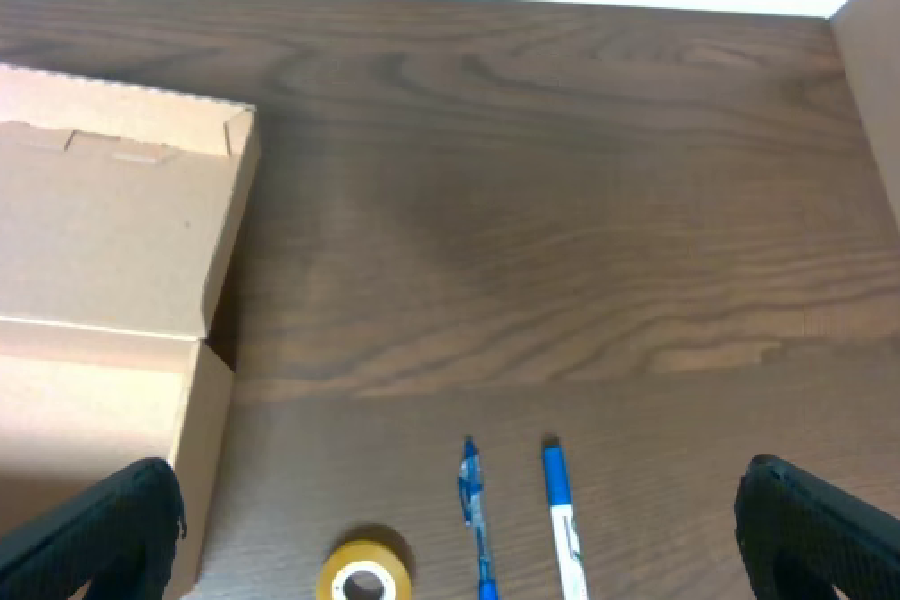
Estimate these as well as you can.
the box located at (72, 179) along-axis offset from the jaw tips (centimetres): 26.0
the box located at (72, 179) L-R distance from jaws (centimetres): 22.5 to the left
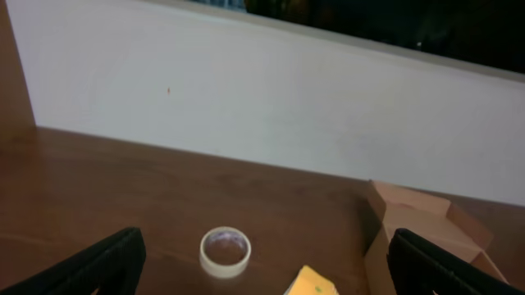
the white tape roll along-axis offset from the jaw tips (centimetres): 31.8
the small yellow spiral-bound notebook L-R distance from jaws (centimetres): 7.7 to the right
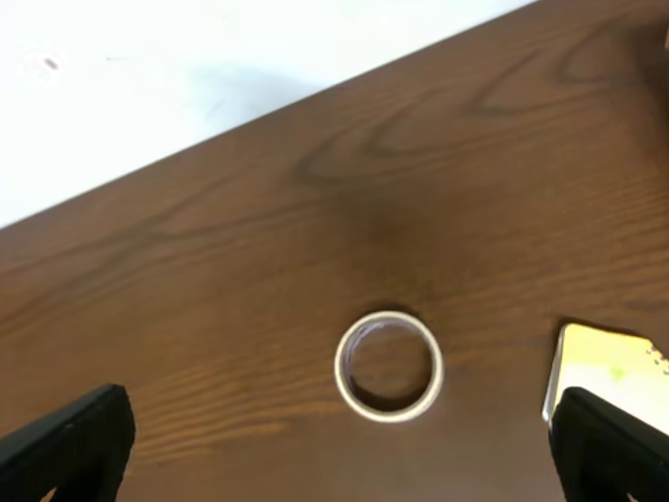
the small yellow spiral-bound notebook along-axis offset from the jaw tips (centimetres): 20.0
the white tape roll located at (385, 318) L-R distance from jaws (centimetres): 4.2 to the right
